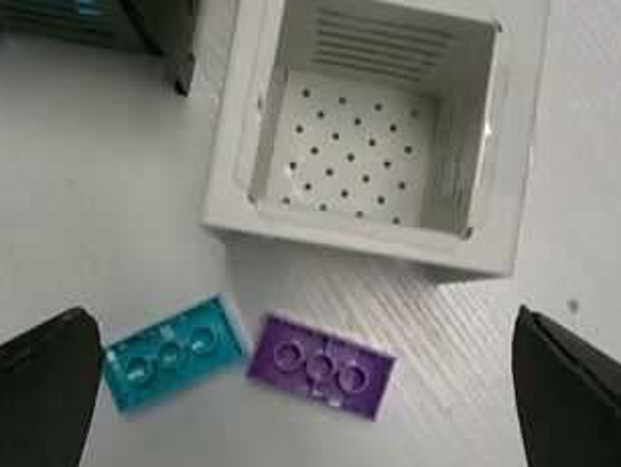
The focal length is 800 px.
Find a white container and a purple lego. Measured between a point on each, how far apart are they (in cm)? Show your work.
White container: at (382, 90), depth ≈ 37.8 cm
Purple lego: at (305, 360), depth ≈ 37.6 cm
Difference across the image ≈ 13.3 cm
Depth difference = 37.8 - 37.6 = 0.2 cm
Total distance = √(difference across the image² + depth difference²) = √(13.3² + 0.2²) = 13.3 cm
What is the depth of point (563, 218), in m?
0.403
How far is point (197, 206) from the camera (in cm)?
39.4
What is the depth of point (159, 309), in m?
0.389
